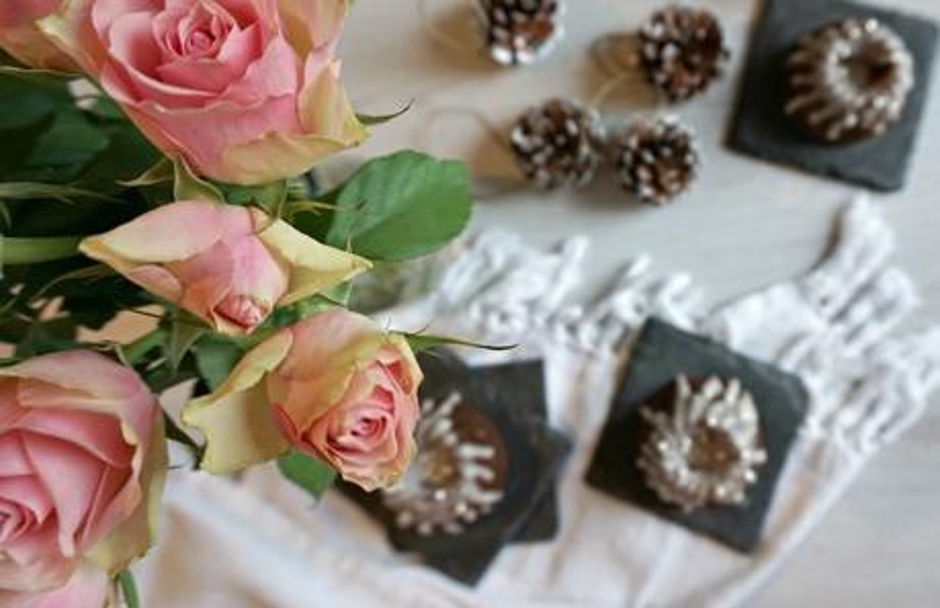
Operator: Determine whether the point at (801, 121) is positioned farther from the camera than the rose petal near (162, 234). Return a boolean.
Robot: true
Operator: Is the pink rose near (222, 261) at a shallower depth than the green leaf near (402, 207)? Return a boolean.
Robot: true
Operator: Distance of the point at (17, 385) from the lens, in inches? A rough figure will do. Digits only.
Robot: 19
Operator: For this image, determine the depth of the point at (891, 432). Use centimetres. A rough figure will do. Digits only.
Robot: 85
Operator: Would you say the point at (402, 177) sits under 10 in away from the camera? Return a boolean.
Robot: false
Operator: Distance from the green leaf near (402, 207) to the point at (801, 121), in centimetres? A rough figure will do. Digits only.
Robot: 33
